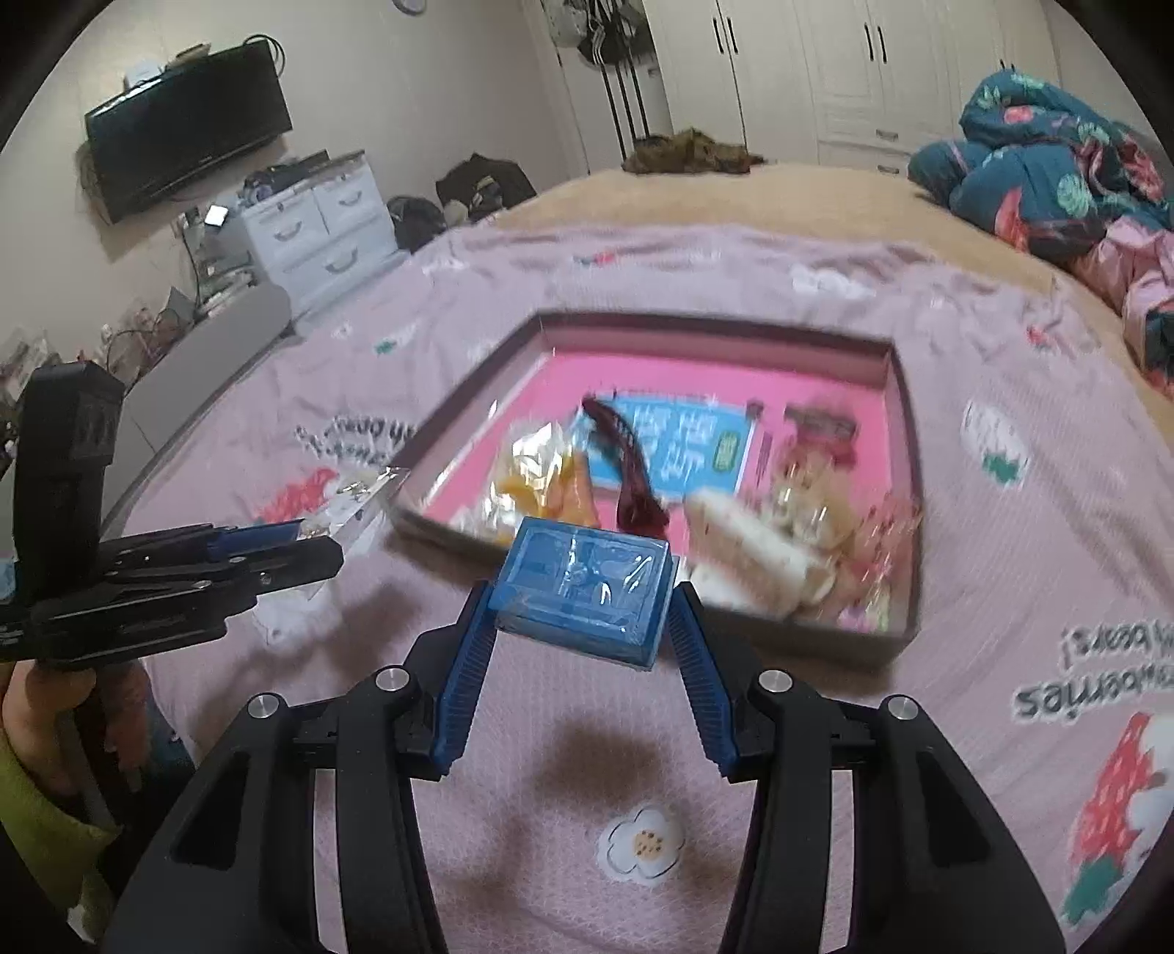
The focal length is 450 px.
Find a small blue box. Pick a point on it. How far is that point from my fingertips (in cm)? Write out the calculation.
Where the fingertips would meet: pixel (586, 606), depth ≈ 12.9 cm
Small blue box: pixel (583, 591), depth ≈ 10.7 cm
Forward = object depth - fingertip depth = 10.7 - 12.9 = -2.2 cm
Right of the fingertips ≈ -0.1 cm
Down from the fingertips ≈ -1.0 cm
Straight-line distance = √(forward² + right² + down²) = √((-2.2)² + (-0.1)² + (-1.0)²) = 2.4 cm
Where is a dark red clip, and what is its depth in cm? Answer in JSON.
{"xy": [635, 483], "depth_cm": 23.1}
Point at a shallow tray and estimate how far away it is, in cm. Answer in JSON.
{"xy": [901, 414], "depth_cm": 23.0}
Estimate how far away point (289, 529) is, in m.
0.193
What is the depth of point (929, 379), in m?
0.263
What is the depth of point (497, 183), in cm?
189.0
